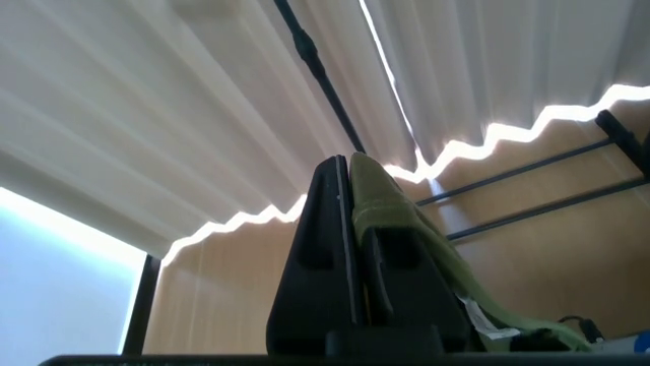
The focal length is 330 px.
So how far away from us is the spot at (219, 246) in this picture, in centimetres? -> about 163.0 cm
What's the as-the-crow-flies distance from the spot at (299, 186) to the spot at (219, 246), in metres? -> about 0.534 m
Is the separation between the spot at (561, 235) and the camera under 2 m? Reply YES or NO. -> YES
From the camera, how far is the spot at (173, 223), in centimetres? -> about 159.0 cm
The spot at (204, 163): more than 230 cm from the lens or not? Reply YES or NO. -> NO
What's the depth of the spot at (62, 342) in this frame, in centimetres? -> about 129.3 cm
